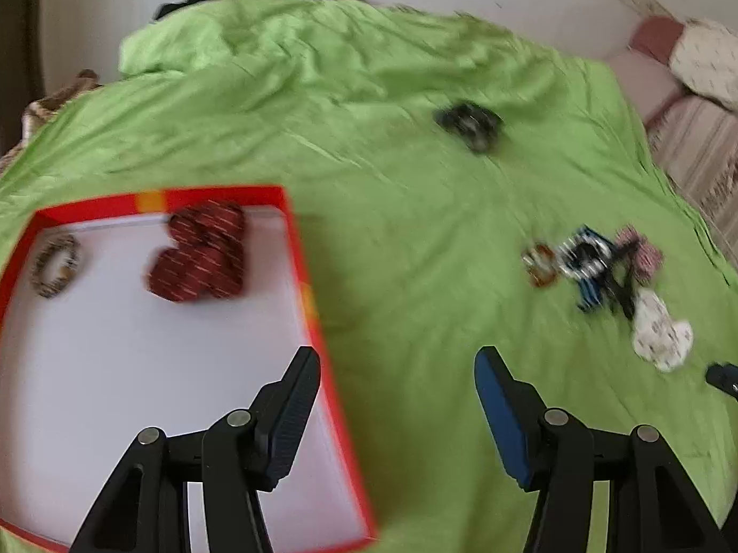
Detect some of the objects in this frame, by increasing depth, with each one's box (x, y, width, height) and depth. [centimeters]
1. white fabric scrunchie: [632, 288, 62, 84]; 23.1 cm
2. brown hair tie: [521, 242, 38, 45]; 31.1 cm
3. pink scrunchie: [615, 225, 49, 61]; 32.0 cm
4. black scrunchie: [435, 102, 67, 52]; 43.1 cm

